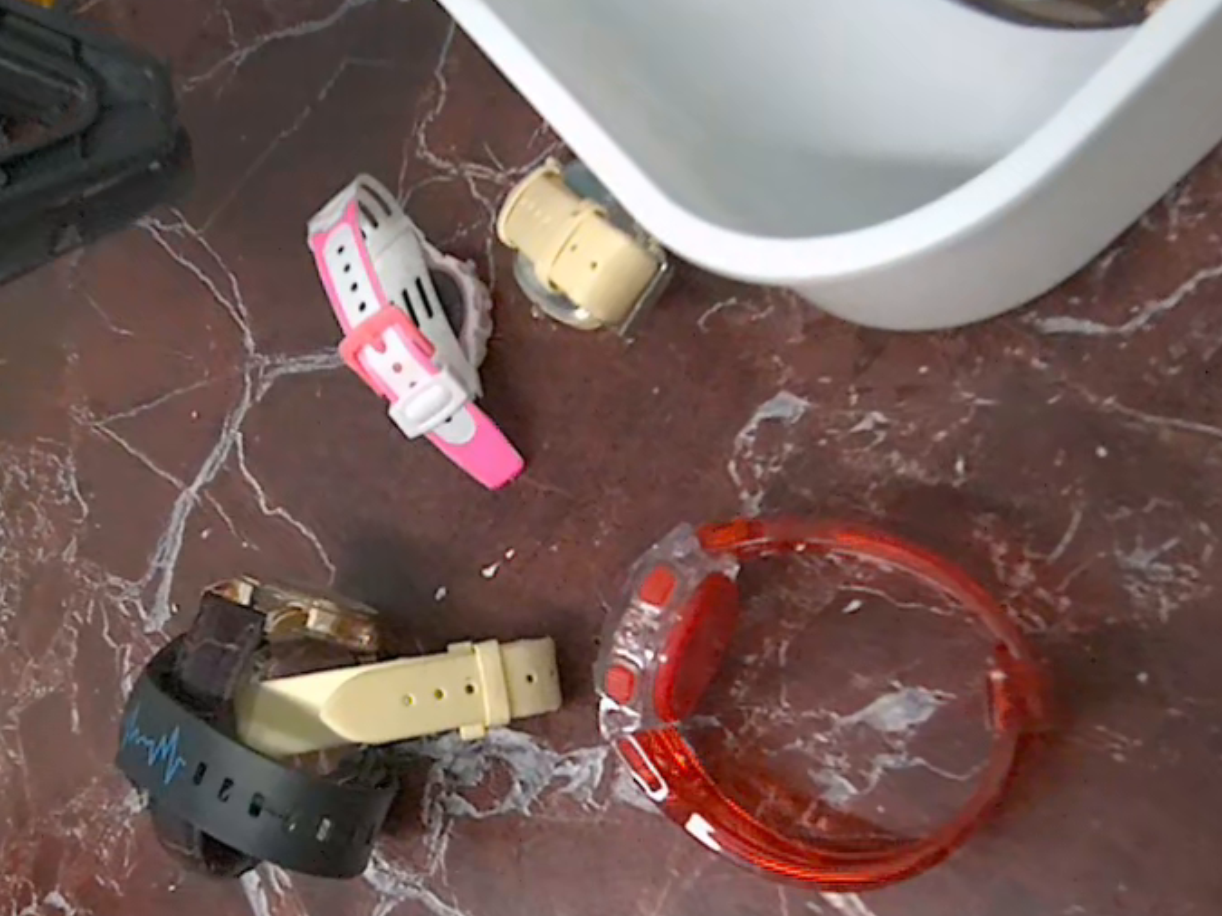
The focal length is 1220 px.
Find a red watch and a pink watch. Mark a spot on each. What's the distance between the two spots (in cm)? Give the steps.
Red watch: at (674, 623), depth ≈ 22.8 cm
Pink watch: at (408, 352), depth ≈ 27.5 cm
Offset in the image plane ≈ 7.7 cm
Depth offset = 27.5 - 22.8 = 4.7 cm
Total distance = √(offset in the image plane² + depth offset²) = √(7.7² + 4.7²) = 9.0 cm
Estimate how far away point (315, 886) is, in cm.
31.7
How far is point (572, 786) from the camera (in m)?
0.275
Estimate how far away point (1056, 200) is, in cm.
17.8
